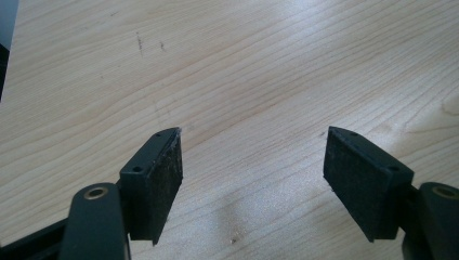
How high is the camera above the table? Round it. 14 centimeters
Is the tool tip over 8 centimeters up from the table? nope
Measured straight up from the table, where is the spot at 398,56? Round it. 0 centimeters
